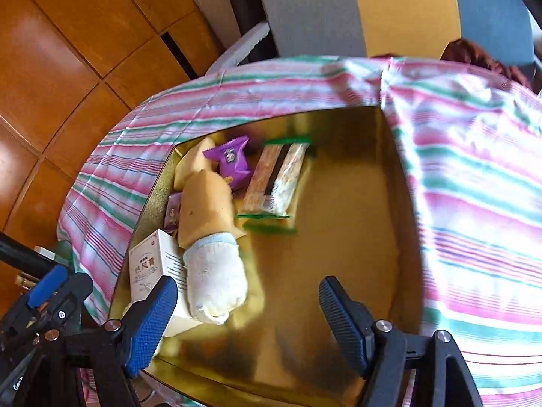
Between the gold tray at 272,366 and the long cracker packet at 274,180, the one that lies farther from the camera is the long cracker packet.
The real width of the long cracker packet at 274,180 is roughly 5 cm.
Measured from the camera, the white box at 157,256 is 21 cm away.
